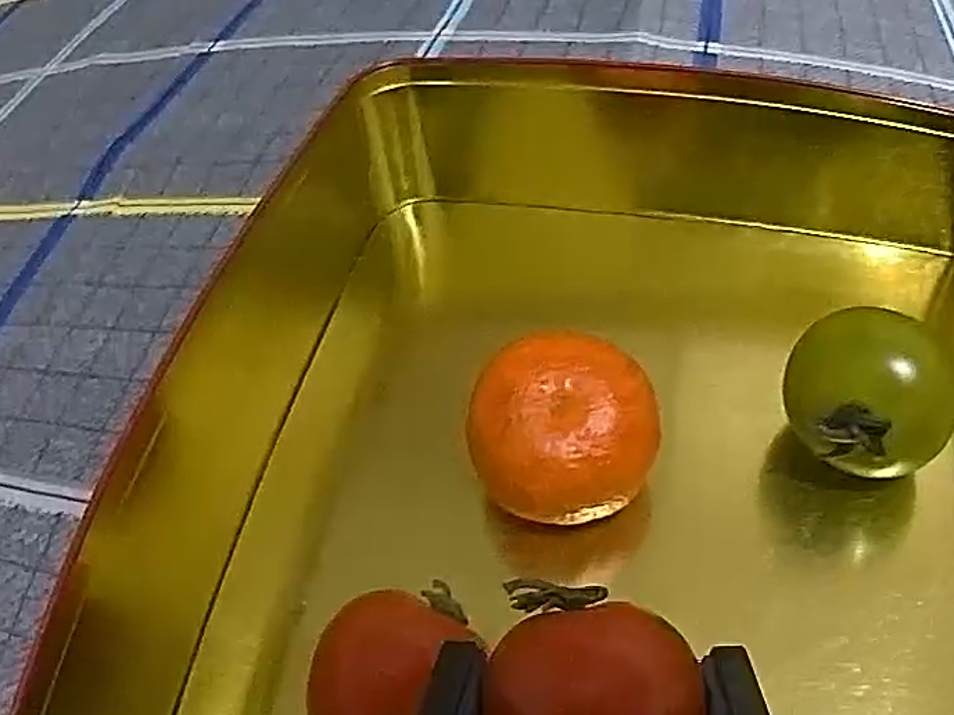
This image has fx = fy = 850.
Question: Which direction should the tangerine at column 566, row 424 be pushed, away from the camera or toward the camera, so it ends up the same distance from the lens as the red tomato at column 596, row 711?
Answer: toward the camera

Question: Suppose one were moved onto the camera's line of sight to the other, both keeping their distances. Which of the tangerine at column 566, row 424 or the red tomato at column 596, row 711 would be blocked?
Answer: the tangerine

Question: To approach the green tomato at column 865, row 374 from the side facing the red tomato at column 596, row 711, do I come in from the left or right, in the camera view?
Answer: left

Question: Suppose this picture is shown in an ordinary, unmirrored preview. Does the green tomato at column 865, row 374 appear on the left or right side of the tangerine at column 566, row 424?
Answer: right

